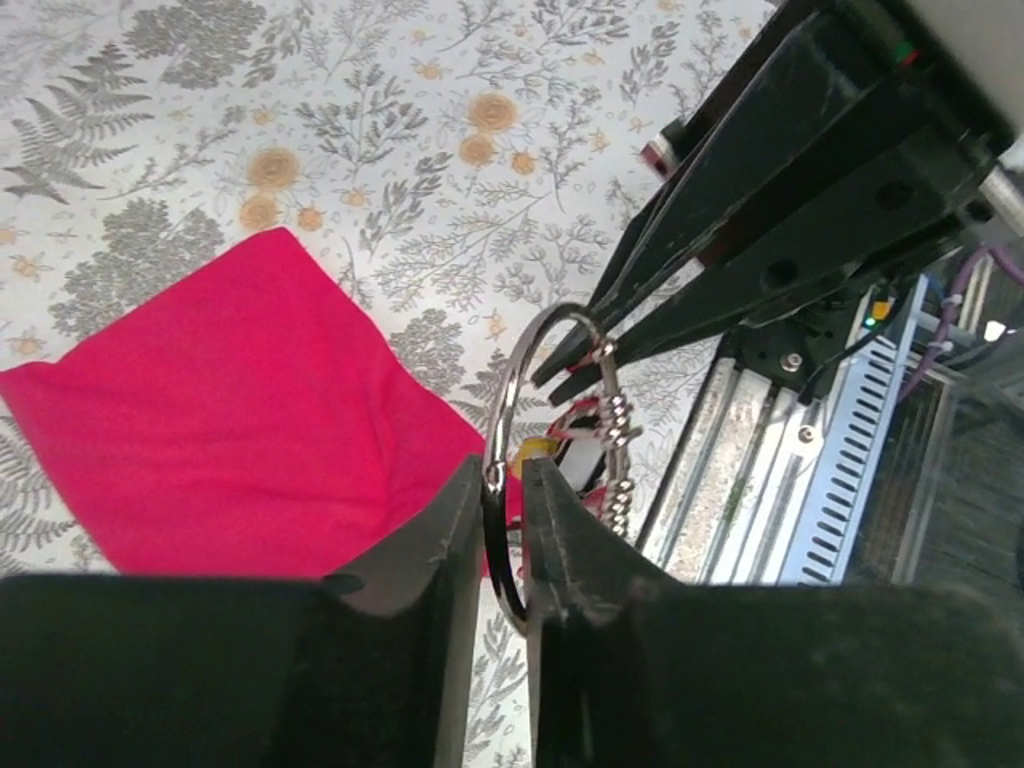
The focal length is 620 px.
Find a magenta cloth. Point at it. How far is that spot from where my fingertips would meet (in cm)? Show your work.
Where the fingertips would meet: pixel (499, 470), depth ≈ 14.9 cm
Magenta cloth: pixel (240, 431), depth ≈ 40.0 cm
Ahead = object depth - fingertip depth = 40.0 - 14.9 = 25.1 cm
Right of the fingertips ≈ -17.4 cm
Down from the fingertips ≈ 0.6 cm
Distance = √(ahead² + right² + down²) = √(25.1² + (-17.4)² + 0.6²) = 30.5 cm
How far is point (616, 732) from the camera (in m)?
0.05
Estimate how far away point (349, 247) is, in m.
0.47
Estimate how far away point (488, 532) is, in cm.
13.4
